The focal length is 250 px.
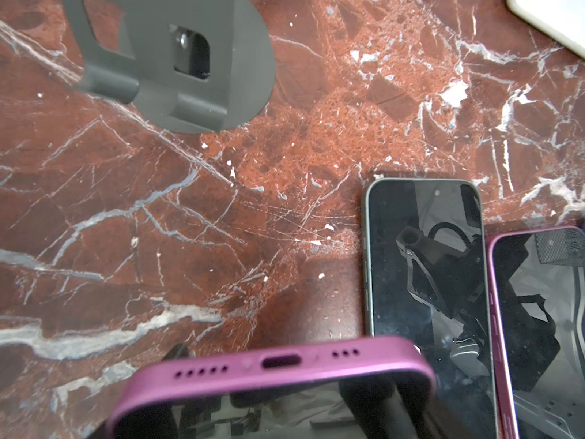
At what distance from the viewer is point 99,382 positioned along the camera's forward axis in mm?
112

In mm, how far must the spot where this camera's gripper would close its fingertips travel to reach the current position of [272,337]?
35

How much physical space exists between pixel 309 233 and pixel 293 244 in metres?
0.011

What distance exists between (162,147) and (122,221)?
4.1cm

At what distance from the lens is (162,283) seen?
0.121 m

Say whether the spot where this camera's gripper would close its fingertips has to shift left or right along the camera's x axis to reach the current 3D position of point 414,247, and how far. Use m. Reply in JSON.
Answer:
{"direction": "right", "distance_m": 0.071}

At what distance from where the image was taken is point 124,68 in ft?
0.303

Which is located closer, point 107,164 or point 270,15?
point 107,164

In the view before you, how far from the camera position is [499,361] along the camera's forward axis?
0.143 m

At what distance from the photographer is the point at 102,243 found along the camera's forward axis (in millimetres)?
118

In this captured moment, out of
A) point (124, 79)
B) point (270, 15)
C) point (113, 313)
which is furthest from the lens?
point (270, 15)

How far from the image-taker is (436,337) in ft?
0.454

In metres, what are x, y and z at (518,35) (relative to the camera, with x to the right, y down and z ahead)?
(0.160, -0.122, 0.179)

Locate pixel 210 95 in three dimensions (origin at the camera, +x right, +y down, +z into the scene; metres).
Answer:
(-0.033, -0.046, 0.096)

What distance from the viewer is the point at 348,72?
15.1cm

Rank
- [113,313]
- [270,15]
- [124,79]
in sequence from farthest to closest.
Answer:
[270,15] → [113,313] → [124,79]

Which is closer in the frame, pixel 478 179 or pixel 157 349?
pixel 157 349

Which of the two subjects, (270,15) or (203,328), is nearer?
(203,328)

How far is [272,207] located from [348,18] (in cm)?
12.3

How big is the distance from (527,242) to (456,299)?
58 millimetres

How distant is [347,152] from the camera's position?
14.7 centimetres

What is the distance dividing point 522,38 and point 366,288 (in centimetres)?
20.3

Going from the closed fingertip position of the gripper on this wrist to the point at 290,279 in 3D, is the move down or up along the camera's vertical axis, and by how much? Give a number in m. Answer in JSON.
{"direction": "up", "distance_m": 0.019}

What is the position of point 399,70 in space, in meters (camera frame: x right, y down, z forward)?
(0.068, -0.089, 0.158)

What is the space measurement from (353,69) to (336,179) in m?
0.066

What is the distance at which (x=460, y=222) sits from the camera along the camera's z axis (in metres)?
0.147

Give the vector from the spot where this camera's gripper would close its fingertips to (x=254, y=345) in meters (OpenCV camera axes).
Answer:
(-0.017, 0.011, 0.031)
